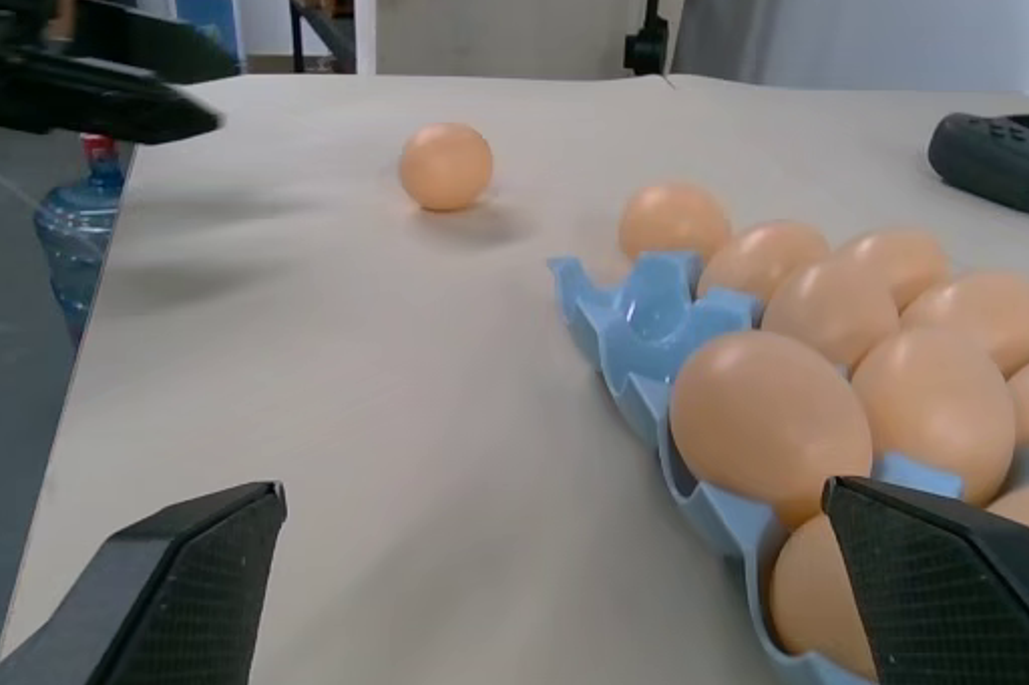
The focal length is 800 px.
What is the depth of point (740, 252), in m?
0.28
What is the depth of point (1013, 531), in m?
0.08
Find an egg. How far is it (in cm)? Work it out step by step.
Position in the image: (764, 418)
Edges: (680, 375), (867, 473)
Size in pixels = √((867 − 680)² + (473 − 375)²) = 211 px
Physical size ≈ 4.9 cm
Distance from the camera = focal length × physical size ÷ size in pixels = 800 × 4.9 ÷ 211 = 18.6 cm
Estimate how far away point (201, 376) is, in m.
0.26
